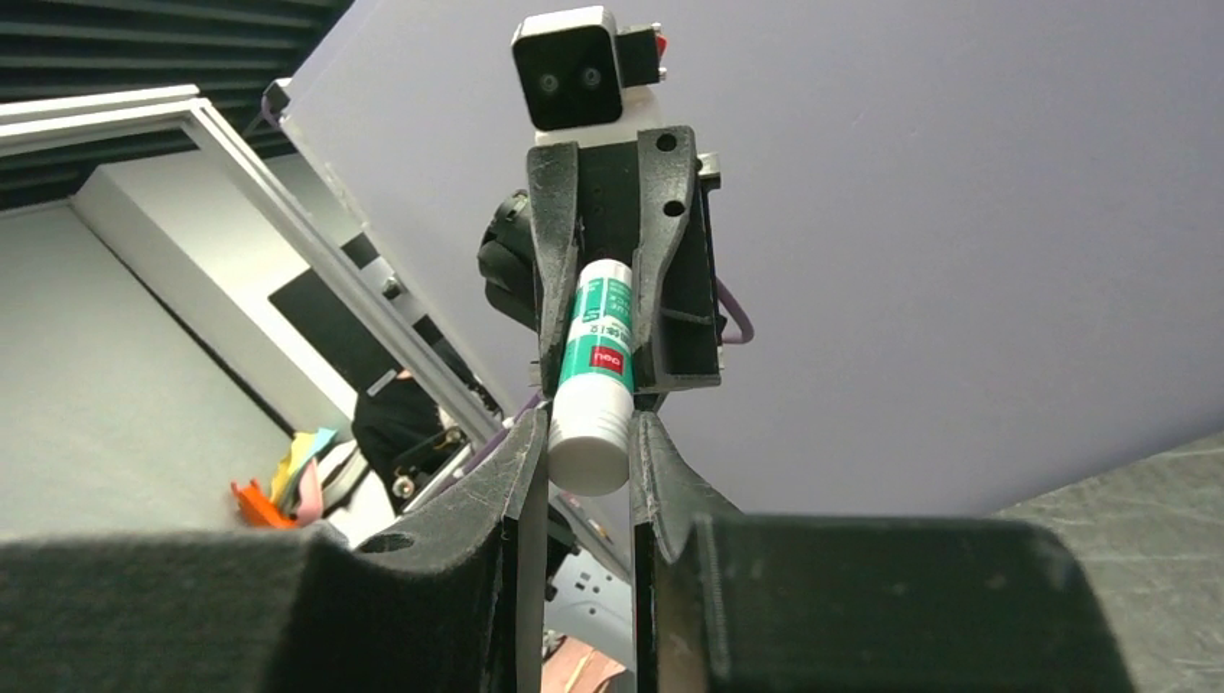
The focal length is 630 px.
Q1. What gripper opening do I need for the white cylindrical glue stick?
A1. Best guess: 1.8cm.

